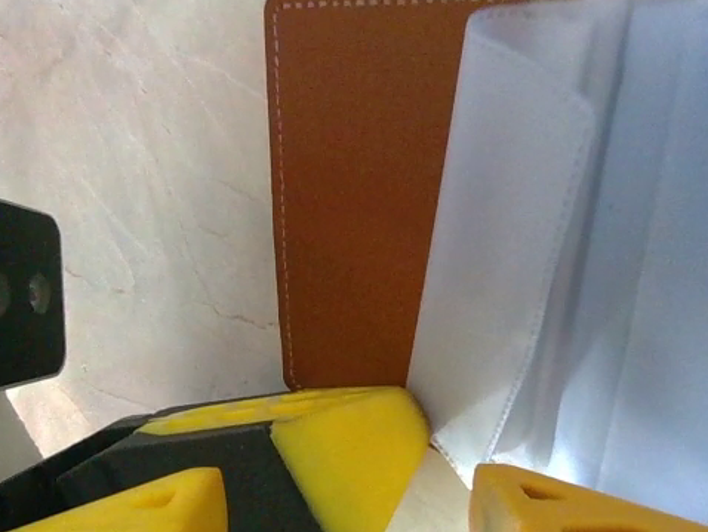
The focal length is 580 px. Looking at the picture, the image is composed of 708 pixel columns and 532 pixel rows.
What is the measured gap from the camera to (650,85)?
10.1 centimetres

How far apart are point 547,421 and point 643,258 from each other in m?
0.038

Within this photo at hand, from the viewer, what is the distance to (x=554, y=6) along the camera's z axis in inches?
4.22

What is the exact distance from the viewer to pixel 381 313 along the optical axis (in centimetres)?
14.6

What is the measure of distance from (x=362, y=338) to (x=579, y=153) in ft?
0.231

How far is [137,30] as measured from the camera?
0.184m

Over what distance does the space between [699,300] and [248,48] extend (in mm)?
122

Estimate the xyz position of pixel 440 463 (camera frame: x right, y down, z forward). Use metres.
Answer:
(0.022, 0.050, 0.147)

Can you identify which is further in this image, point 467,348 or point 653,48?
point 467,348

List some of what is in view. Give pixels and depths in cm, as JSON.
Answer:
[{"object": "white sleeve", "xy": [522, 218], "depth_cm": 11.9}]

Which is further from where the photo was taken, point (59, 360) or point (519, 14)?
point (59, 360)

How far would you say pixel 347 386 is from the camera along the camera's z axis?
15.9 centimetres

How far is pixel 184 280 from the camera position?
19.9 centimetres

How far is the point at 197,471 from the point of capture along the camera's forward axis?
0.086 metres

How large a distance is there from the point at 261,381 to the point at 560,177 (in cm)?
11.3

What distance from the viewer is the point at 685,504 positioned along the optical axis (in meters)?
0.102

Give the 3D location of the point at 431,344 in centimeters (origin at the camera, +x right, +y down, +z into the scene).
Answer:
(1.8, 1.9, 13.9)

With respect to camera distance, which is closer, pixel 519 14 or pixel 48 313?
pixel 519 14
